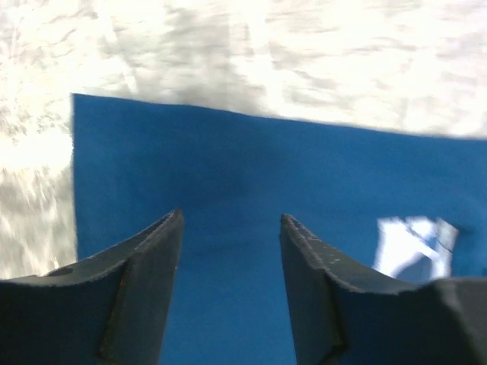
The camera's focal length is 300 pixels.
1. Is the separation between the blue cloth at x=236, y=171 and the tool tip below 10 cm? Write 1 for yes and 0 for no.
1
